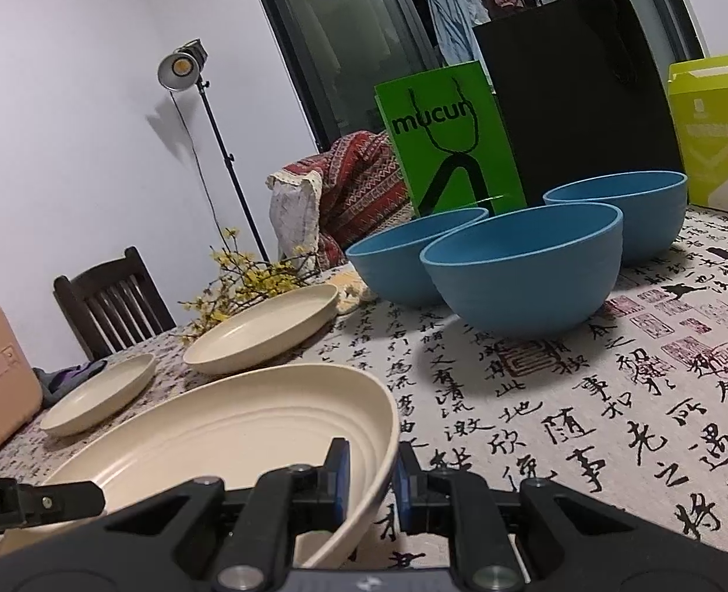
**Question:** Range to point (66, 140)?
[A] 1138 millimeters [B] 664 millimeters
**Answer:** A

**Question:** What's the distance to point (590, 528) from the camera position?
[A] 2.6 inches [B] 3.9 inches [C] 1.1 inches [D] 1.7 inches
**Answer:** A

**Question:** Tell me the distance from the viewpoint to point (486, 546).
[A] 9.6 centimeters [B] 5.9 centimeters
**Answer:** B

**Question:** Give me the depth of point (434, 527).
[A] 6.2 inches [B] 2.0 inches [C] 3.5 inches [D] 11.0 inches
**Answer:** C

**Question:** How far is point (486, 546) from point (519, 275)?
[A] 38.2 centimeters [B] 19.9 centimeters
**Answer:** B

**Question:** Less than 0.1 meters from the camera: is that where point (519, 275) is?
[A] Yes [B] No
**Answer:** B

